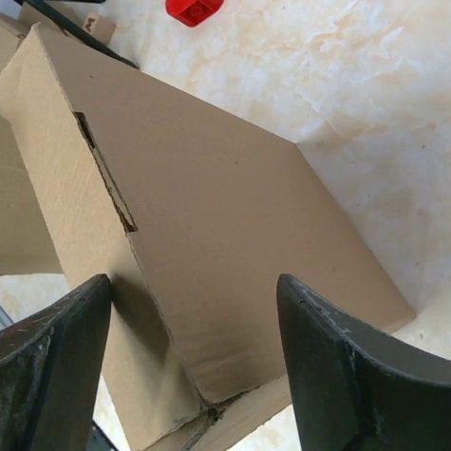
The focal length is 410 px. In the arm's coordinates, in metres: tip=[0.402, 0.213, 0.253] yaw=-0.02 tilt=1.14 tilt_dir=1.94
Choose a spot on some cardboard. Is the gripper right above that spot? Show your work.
Cardboard: at (88, 175)
Where the gripper would land: (194, 282)
Error right in the image ~ -0.034 m
Error up in the image ~ 0.040 m
Image right, in the arm's axes = (cos(yaw), sin(yaw)) = (cos(-0.02), sin(-0.02)) = (1.000, -0.020)
Image up, in the arm's axes = (-sin(yaw), cos(yaw)) = (0.020, 1.000)
Move = error right * image right + error up * image up = -0.034 * (1.000, -0.020) + 0.040 * (0.020, 1.000) = (-0.033, 0.041) m
Goal = tip + move = (0.402, 0.213) + (-0.033, 0.041) = (0.369, 0.254) m
Distance to move = sqrt((-0.033)**2 + 0.041**2) = 0.053 m
Lined up (within 0.02 m)? 0.053 >= 0.02, so no
